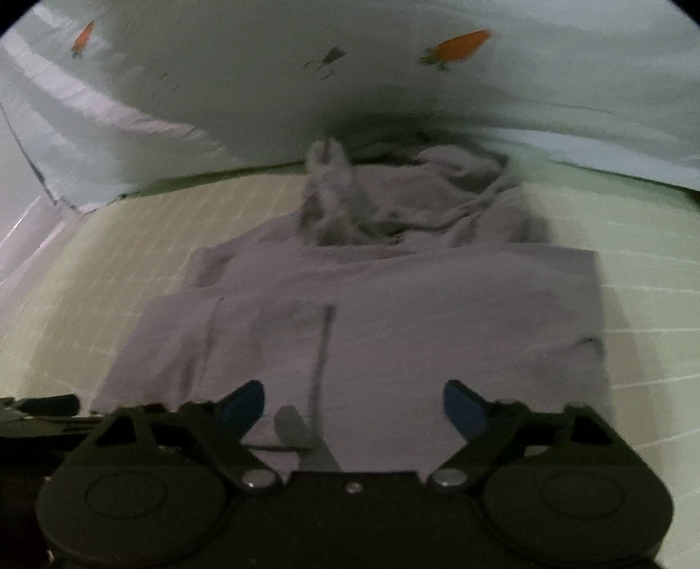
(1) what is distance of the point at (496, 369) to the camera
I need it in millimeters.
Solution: about 168 millimeters
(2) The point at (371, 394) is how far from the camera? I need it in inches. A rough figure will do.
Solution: about 7 inches
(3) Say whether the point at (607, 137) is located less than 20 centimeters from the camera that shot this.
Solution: no
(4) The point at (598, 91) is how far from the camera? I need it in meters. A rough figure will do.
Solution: about 0.22 meters
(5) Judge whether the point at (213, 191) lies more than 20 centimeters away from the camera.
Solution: yes
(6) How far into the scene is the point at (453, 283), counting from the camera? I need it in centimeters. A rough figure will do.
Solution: about 21 centimeters
